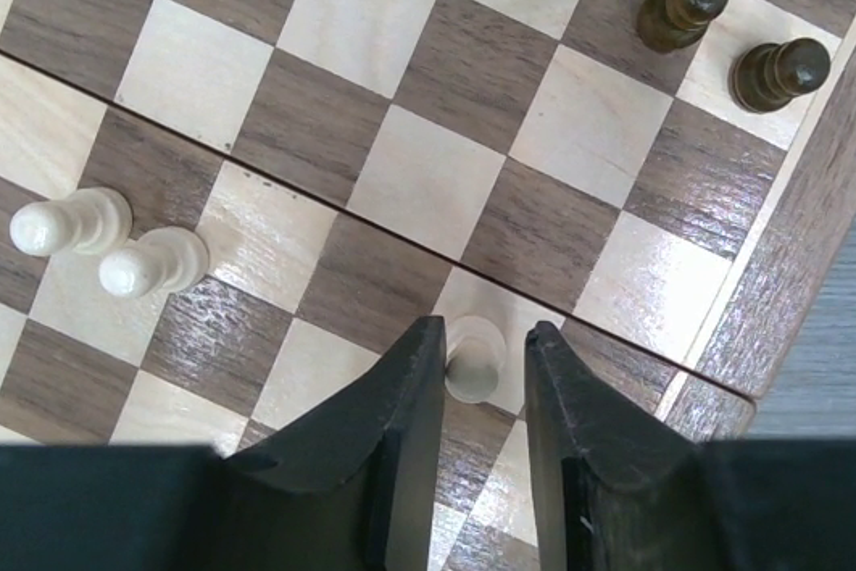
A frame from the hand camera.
Q1. Depth reading at the board (m)?
A1. around 0.17 m

Q2. Can u tell how long the pale pawn seen at [83, 225] is
(in m)
A2. around 0.03 m

Q3. Guess how far the pale pawn seen at [83, 225] is from the lens. (in m)
A3. around 0.15 m

